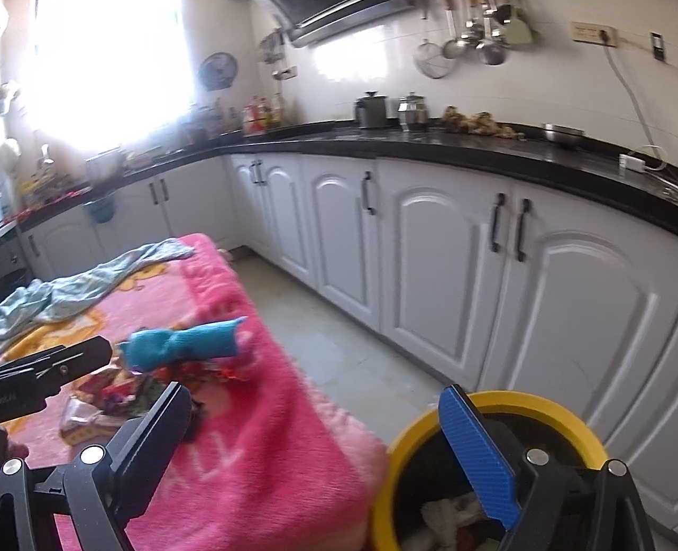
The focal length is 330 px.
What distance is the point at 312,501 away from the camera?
210mm

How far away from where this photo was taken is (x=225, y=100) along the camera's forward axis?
2052 millimetres

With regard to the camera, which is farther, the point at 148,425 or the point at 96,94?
the point at 96,94

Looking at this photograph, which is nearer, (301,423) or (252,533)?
(252,533)

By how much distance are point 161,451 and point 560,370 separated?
0.744 meters

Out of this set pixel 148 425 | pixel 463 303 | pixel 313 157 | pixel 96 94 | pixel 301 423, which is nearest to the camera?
pixel 148 425

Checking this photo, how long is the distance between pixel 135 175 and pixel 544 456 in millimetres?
1902

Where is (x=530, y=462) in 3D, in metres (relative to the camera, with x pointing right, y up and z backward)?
(0.054, -0.049, -0.066)

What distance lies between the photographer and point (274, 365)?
353 millimetres

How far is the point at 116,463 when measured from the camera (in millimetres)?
61

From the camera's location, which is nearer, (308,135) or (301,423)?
(301,423)

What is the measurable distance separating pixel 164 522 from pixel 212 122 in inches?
93.48

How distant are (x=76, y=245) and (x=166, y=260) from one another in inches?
47.55

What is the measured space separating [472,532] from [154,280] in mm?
733

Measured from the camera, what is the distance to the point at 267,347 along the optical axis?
0.389 meters

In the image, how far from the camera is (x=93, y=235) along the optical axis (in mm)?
1376

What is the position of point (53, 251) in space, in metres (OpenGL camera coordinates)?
(-1.528, 0.166, -1.241)

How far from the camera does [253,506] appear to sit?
0.203 m

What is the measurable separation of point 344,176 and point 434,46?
0.718m

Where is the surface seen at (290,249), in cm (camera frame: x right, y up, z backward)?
(-22.2, 11.9, -148.3)

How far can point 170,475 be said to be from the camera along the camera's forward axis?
0.228 m

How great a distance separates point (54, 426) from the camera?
257 millimetres

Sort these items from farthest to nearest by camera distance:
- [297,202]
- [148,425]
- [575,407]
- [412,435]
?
1. [297,202]
2. [575,407]
3. [412,435]
4. [148,425]
